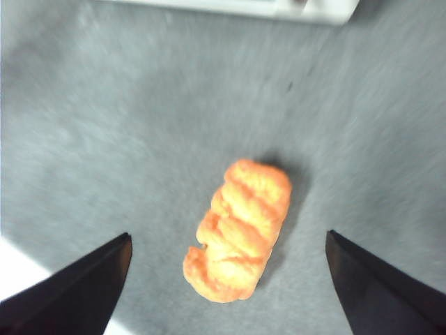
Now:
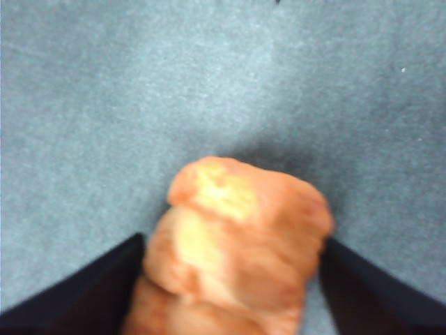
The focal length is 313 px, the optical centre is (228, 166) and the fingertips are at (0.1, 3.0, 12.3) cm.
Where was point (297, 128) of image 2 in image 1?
[293, 150]
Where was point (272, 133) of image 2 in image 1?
[281, 152]
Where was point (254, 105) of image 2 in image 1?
[273, 137]
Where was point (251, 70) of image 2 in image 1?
[273, 121]
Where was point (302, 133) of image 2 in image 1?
[296, 153]
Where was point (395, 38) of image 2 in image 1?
[349, 106]
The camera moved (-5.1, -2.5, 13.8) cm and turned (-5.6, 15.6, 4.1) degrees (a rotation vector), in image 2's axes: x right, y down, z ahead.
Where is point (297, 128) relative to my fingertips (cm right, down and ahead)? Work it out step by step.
In image 1: (293, 150)
Lens distortion: small
Without the rotation = (293, 150) rotated by (5.6, -15.6, -4.1) degrees = (205, 118)
Shift in x = 205 − 297 = -92 px
Pixels from centre = 205 − 228 = -23 px
Depth = (focal length × move right − pixels from centre × move ahead) ÷ shift = (313 × (-5.1) − (-23) × 13.8) ÷ (-92) = (-1596.3 − (-317.4)) ÷ (-92) = -1278.9 ÷ (-92) = 13.9 cm
Right of the camera = (x − centre x) × depth ÷ focal length = (297 − 228) × 13.9 ÷ 313 = 3.1 cm
Down from the camera = (y − centre y) × depth ÷ focal length = (128 − 166) × 13.9 ÷ 313 = -1.7 cm
Offset = (right, down, depth) − fingertips = (3.1, -1.7, 13.9) − (0.1, 3.0, 12.3) = (3.0, -4.7, 1.6) cm
Is that point where the fingertips would close? no
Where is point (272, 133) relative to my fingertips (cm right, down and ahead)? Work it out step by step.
In image 1: (281, 152)
Lens distortion: small
Without the rotation = (281, 152) rotated by (5.6, -15.6, -4.1) degrees = (193, 120)
Shift in x = 193 − 272 = -79 px
Pixels from centre = 193 − 228 = -35 px
Depth = (focal length × move right − pixels from centre × move ahead) ÷ shift = (313 × (-5.1) − (-35) × 13.8) ÷ (-79) = (-1596.3 − (-483)) ÷ (-79) = -1113.3 ÷ (-79) = 14.1 cm
Right of the camera = (x − centre x) × depth ÷ focal length = (272 − 228) × 14.1 ÷ 313 = 2.0 cm
Down from the camera = (y − centre y) × depth ÷ focal length = (133 − 166) × 14.1 ÷ 313 = -1.5 cm
Offset = (right, down, depth) − fingertips = (2.0, -1.5, 14.1) − (0.1, 3.0, 12.3) = (1.9, -4.5, 1.8) cm
Is that point where the fingertips would close? no
